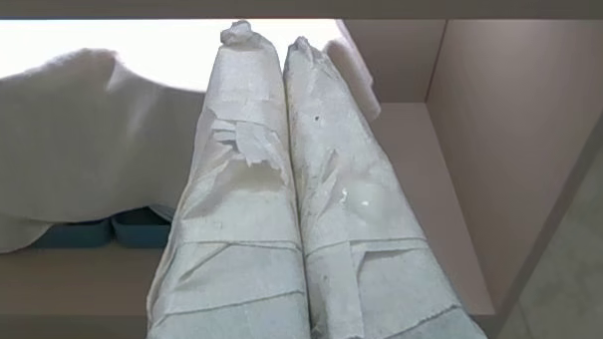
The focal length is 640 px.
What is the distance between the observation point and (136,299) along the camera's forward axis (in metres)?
0.711

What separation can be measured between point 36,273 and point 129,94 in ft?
0.855

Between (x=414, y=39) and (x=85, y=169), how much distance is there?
48.1 centimetres

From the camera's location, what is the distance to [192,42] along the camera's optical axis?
2.021ft

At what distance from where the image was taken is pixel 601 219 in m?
1.350

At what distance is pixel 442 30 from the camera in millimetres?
876

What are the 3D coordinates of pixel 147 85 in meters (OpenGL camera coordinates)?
(-0.145, 0.078, -0.588)

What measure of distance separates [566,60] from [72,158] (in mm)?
466

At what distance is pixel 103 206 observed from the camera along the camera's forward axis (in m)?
0.678

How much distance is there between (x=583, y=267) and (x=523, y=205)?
2.303 ft

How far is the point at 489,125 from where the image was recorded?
73.4 cm

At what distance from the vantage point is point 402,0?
42.8 centimetres

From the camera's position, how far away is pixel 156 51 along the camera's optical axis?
60.3 cm

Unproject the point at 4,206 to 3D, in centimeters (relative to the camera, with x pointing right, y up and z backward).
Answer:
(-31.7, -4.1, -66.4)

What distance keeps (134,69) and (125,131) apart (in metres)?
0.064

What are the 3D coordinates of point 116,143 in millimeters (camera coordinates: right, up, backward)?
(-184, 26, -622)

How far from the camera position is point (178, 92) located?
585 mm
